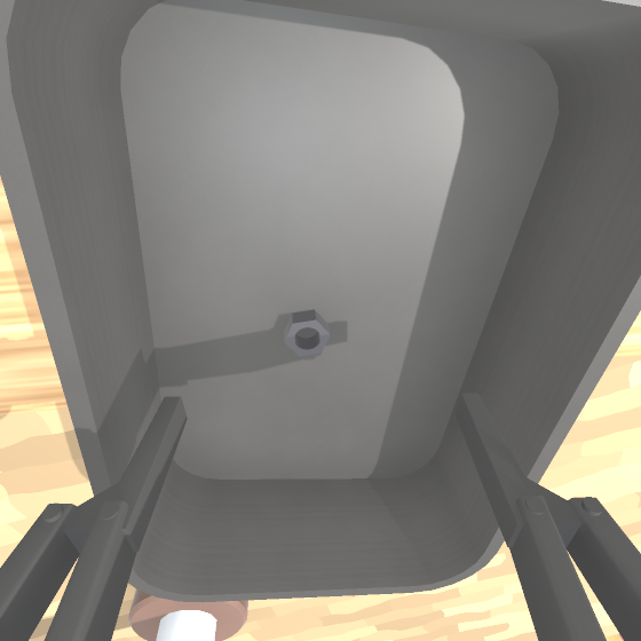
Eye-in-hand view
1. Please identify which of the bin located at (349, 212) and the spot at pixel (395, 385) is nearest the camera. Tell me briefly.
That's the bin located at (349, 212).
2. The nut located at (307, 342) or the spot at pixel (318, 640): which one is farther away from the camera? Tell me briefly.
It's the spot at pixel (318, 640).
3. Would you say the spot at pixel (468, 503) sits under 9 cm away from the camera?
no
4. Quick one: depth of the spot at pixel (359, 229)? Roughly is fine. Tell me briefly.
Its depth is about 17 cm.
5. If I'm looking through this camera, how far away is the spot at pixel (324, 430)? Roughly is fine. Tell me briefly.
23 cm or so.
